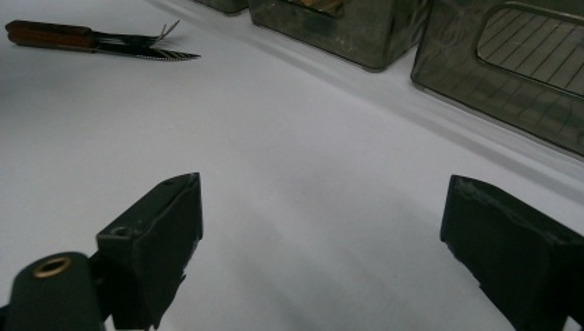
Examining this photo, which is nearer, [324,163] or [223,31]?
[324,163]

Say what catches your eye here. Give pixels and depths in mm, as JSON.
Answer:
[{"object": "white table", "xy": [276, 138], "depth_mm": 184}]

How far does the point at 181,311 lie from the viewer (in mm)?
122

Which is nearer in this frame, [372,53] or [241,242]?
[241,242]

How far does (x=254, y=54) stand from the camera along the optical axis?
25.3 centimetres

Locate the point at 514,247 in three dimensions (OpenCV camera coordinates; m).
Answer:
(0.048, 0.018, 0.064)

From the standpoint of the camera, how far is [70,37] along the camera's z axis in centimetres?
28.1

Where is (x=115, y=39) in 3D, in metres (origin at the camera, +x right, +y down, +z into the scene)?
(-0.168, -0.120, 0.282)

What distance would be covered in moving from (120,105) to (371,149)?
0.599ft

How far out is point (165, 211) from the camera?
0.233 feet

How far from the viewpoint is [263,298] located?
12.3 centimetres

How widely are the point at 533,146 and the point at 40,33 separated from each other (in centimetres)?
41.4

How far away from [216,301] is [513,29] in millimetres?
297

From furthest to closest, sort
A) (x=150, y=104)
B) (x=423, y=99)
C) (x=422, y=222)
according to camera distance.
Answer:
(x=150, y=104) → (x=423, y=99) → (x=422, y=222)

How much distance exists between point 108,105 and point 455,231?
23.8 cm

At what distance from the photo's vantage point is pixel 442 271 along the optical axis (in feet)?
0.408

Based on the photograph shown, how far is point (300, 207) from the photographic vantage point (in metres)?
0.150

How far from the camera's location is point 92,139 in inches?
7.78
